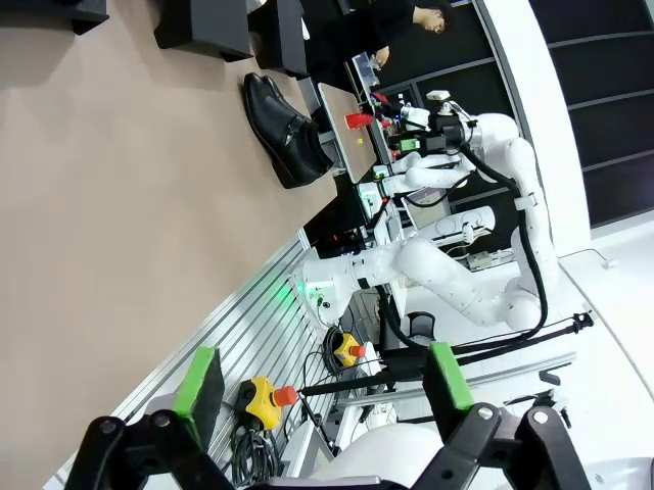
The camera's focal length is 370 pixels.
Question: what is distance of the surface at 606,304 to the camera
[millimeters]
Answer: 2585

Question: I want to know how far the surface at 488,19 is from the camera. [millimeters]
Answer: 3343

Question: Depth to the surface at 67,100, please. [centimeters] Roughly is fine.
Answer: 31

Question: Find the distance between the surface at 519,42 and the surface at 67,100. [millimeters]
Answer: 4395

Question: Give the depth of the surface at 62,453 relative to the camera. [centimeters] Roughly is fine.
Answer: 22

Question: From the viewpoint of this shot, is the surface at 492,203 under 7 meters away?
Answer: Yes.

